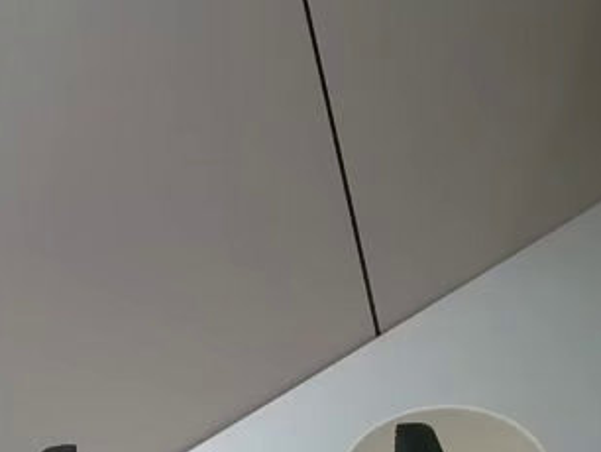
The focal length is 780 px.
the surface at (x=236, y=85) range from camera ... 57.6 centimetres.
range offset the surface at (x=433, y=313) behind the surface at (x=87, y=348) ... 12.8 centimetres.
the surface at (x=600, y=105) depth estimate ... 83.5 centimetres.
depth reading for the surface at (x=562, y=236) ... 76.5 centimetres.
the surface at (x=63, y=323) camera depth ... 53.7 centimetres.
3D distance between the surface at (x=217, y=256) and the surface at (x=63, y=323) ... 13.1 centimetres.
